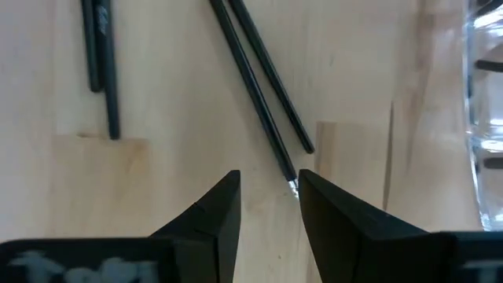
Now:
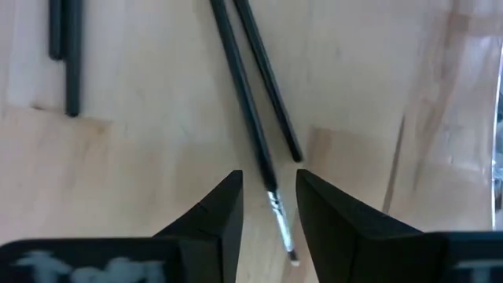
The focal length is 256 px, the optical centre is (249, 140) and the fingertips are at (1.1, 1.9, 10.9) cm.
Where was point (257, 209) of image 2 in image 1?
[280, 198]
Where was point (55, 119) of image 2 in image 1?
[99, 144]
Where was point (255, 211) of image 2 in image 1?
[279, 200]
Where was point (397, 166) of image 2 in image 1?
[392, 146]
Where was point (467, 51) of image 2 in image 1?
[437, 43]
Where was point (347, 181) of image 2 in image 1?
[352, 165]
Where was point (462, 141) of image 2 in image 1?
[441, 118]
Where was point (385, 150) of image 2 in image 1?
[380, 133]
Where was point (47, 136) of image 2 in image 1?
[94, 159]
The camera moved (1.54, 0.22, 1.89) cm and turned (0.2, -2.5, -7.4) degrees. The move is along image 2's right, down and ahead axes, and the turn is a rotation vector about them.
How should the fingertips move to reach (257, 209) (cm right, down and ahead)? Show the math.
Same point in image 1: (280, 198)
Lens distortion: small
Corrected for the turn = (280, 198) rotated by (-0.2, 2.5, 7.4) degrees = (284, 204)
Disparity in x = 284 - 257 = 27 px
Pixels from centre = 284 - 249 = 35 px
Depth = (focal length * move right - pixels from centre * move ahead) / disparity = (256 * 1.54 - 35 * 1.89) / 27 = (394.24 - 66.15) / 27 = 328.09 / 27 = 12.2 cm
Right of the camera = (x - centre x) * depth / focal length = (257 - 249) * 12.2 / 256 = 0.4 cm
Down from the camera = (y - centre y) * depth / focal length = (209 - 140) * 12.2 / 256 = 3.3 cm
Offset = (right, down, depth) - fingertips = (0.4, 3.3, 12.2) - (1.1, 1.9, 10.9) = (-0.7, 1.4, 1.3) cm
Would closing now pinch that exact spot? maybe
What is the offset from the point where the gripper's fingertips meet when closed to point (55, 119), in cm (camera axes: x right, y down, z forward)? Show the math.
Same point in image 1: (99, 144)
Lens distortion: small
Corrected for the turn = (99, 144) rotated by (-0.2, 2.5, 7.4) degrees = (114, 127)
Disparity in x = 114 - 55 = 59 px
Pixels from centre = 114 - 249 = -135 px
Depth = (focal length * move right - pixels from centre * move ahead) / disparity = (256 * 1.54 - (-135) * 1.89) / 59 = (394.24 - (-255.15)) / 59 = 649.39 / 59 = 11.0 cm
Right of the camera: about -8.5 cm
Down from the camera: about -0.9 cm
Offset = (right, down, depth) - fingertips = (-8.5, -0.9, 11.0) - (1.1, 1.9, 10.9) = (-9.6, -2.8, 0.1) cm
Would closing now pinch that exact spot? no
